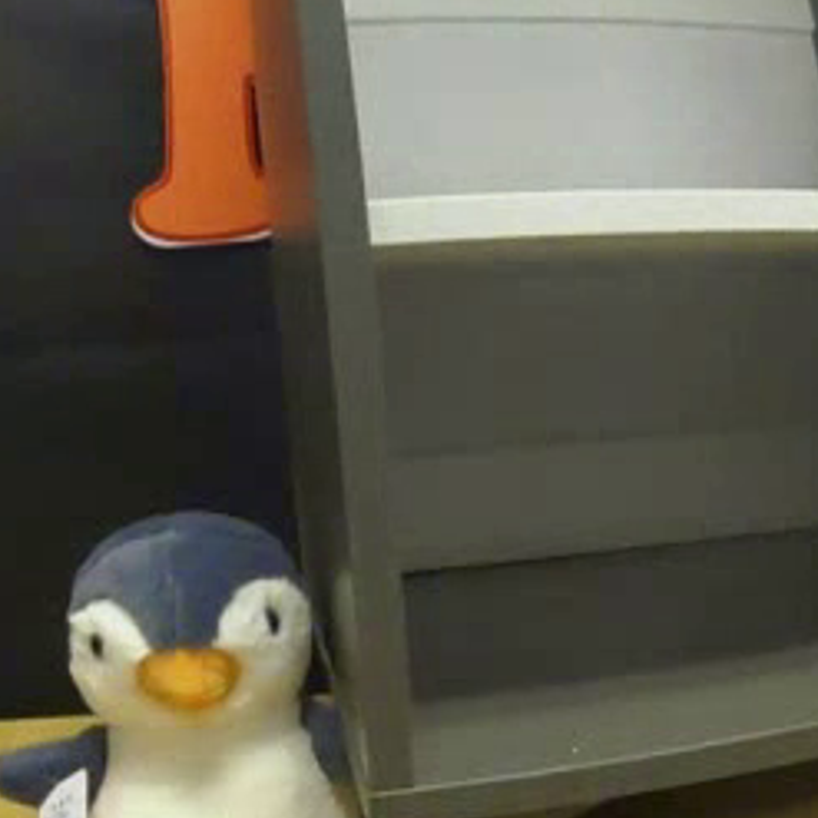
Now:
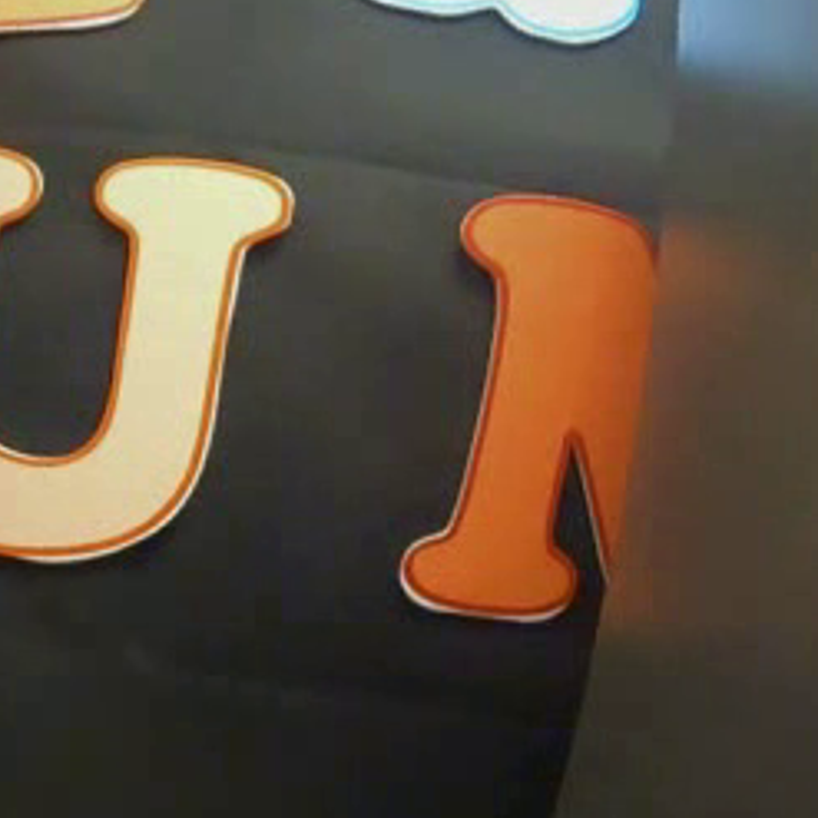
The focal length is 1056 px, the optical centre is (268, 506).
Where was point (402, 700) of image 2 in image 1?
[161, 339]
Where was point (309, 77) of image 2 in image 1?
out of view
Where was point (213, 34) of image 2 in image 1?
out of view
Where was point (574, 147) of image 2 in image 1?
out of view
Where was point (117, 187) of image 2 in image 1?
out of view
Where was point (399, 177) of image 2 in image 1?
out of view
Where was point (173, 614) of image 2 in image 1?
out of view
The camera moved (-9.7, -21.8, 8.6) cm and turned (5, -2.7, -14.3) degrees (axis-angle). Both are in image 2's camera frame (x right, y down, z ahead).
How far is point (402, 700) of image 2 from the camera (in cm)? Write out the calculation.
In image 1: (161, 339)
Lens distortion: too large to triangulate
Depth by eye ≈ 67.5 cm
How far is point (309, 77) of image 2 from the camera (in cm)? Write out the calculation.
In image 1: out of view, so can't triangulate
Depth by eye ≈ 67.4 cm
